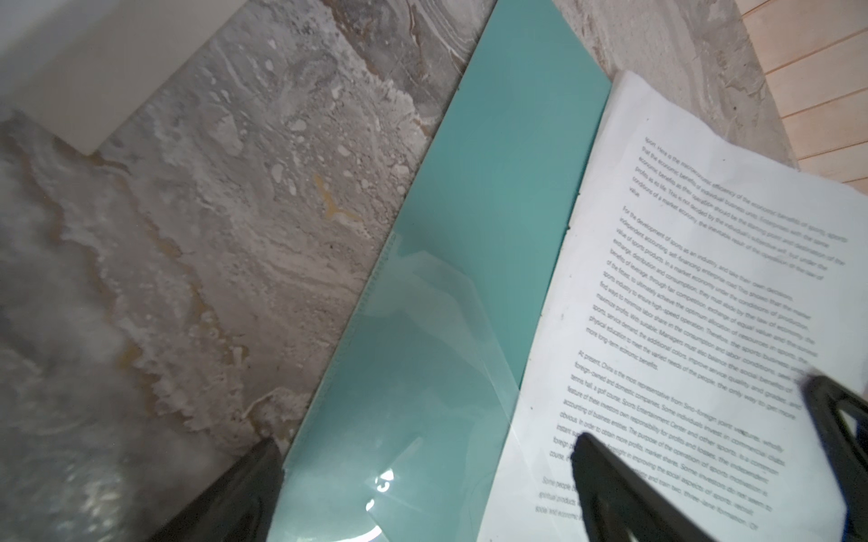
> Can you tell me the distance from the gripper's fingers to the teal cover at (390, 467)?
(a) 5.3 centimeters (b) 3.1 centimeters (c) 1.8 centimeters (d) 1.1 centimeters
b
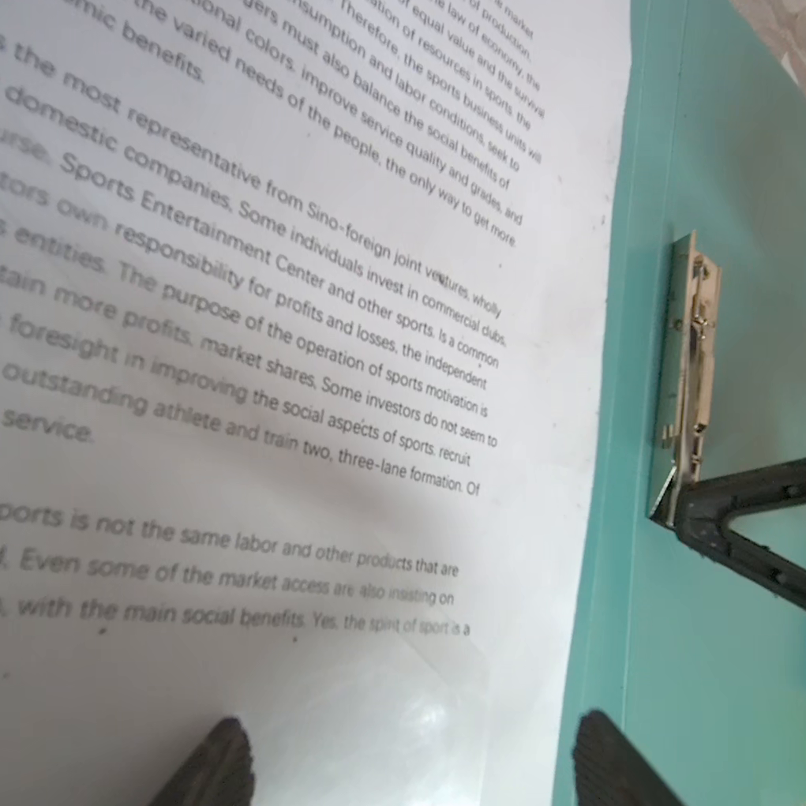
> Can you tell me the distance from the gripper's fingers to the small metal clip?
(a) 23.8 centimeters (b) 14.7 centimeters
b
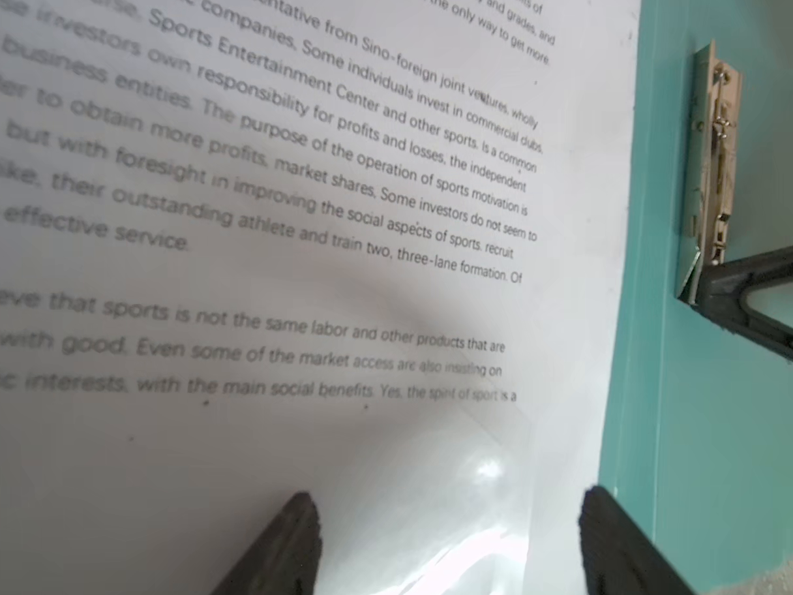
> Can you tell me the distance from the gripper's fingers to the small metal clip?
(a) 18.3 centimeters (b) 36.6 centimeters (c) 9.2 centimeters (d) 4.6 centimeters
a
